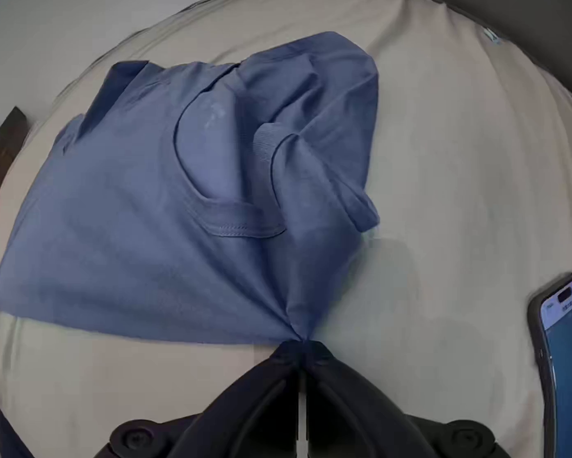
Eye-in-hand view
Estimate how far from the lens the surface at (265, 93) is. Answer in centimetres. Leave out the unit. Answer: 16.7
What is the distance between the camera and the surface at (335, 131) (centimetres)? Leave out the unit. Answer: 14.4
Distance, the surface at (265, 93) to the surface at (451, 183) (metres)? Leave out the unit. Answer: 0.152
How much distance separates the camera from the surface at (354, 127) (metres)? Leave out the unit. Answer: 0.147
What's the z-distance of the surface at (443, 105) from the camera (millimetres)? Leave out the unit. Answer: 153
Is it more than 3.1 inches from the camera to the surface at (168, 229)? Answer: yes
